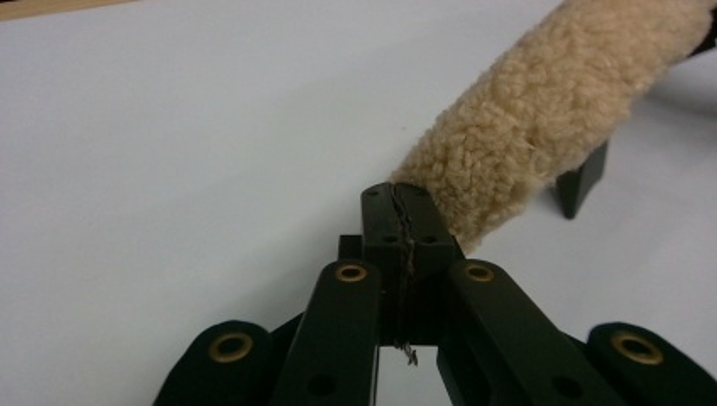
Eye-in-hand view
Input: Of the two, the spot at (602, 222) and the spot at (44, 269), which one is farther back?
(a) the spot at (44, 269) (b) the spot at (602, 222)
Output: (b)
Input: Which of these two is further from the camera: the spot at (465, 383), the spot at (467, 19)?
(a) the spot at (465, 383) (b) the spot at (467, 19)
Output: (b)
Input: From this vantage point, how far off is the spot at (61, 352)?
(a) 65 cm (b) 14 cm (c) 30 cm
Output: (b)
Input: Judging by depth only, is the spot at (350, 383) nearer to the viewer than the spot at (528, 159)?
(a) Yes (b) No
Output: (a)
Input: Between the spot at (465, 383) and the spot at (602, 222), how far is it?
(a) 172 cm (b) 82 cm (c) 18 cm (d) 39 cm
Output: (c)
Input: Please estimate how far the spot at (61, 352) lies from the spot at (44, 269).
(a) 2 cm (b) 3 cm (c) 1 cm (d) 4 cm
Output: (d)
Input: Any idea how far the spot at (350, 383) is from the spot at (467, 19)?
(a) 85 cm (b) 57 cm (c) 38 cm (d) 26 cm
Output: (c)
